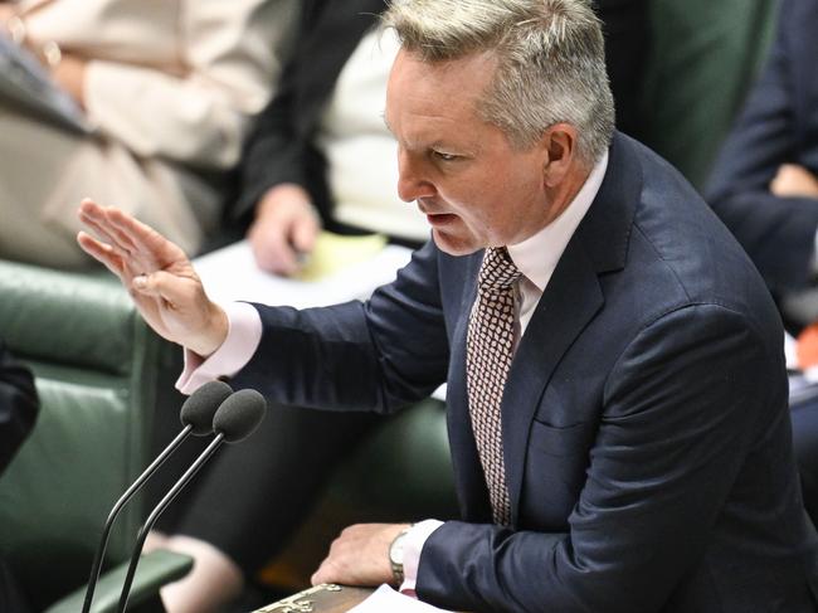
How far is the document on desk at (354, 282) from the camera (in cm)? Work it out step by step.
Opposite edges: (193, 262), (403, 267)
Actual size ≈ 20.9 cm
Size in pixels = √((403 − 193)² + (267 − 262)²) = 210 px
Focal length ≈ 8240 px
Distance from the camera = focal length × actual size ÷ size in pixels = 8240 × 20.9 ÷ 210 = 820.1 cm
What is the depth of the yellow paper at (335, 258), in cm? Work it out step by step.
Opposite edges: (295, 277), (384, 236)
Actual size ≈ 9.9 cm
Size in pixels = √((384 − 295)² + (277 − 236)²) = 98 px
Distance from the camera = focal length × actual size ÷ size in pixels = 8240 × 9.9 ÷ 98 = 832.4 cm
